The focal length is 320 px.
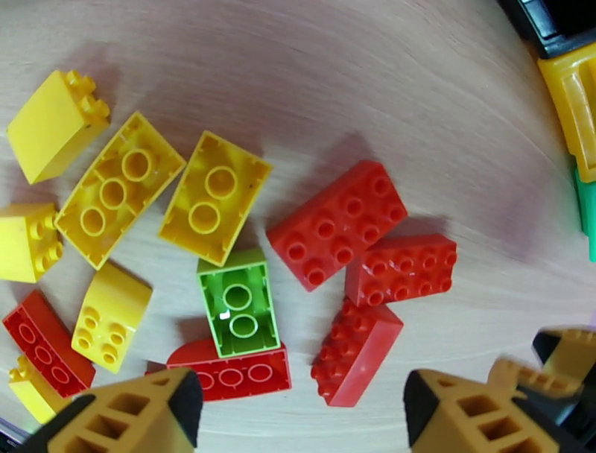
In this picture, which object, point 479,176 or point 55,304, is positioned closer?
point 55,304

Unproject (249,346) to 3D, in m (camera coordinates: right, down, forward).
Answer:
(-0.025, 0.056, 0.147)

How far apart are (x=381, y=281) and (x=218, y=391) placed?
0.351 ft

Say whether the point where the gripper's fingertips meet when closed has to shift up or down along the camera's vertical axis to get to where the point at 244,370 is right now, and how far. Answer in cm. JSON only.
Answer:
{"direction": "down", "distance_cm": 2.5}

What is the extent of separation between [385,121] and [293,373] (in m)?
0.159

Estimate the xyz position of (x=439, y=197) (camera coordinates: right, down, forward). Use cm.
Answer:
(8.4, -2.2, 17.5)

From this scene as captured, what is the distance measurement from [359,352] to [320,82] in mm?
138

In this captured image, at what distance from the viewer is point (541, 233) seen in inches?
8.53

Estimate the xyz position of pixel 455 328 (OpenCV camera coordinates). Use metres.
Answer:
(0.122, 0.074, 0.214)

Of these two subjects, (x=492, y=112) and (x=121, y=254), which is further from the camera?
(x=492, y=112)

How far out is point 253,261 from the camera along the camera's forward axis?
13.6cm

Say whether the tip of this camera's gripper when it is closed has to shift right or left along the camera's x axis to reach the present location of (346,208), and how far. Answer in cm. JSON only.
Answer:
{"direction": "right", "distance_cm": 1.8}

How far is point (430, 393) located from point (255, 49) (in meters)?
0.153

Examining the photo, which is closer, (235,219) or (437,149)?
(235,219)

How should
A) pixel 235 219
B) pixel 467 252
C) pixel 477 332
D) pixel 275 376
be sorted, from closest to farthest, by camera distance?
pixel 235 219, pixel 275 376, pixel 467 252, pixel 477 332

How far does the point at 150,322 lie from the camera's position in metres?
0.153

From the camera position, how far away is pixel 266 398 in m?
0.187

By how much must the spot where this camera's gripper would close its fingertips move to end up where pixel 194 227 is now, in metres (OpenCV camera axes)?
(-0.045, -0.050, 0.032)

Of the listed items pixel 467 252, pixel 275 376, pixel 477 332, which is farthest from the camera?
pixel 477 332

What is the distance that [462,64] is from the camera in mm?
154

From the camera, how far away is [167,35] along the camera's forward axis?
0.376ft

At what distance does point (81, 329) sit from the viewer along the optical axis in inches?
4.90

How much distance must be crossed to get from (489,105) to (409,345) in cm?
17.7

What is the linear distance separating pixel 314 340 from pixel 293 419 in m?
0.076

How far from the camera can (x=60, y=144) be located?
0.297 feet

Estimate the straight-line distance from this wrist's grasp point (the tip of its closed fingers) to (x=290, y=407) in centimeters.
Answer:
12.9

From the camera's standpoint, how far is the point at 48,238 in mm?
115
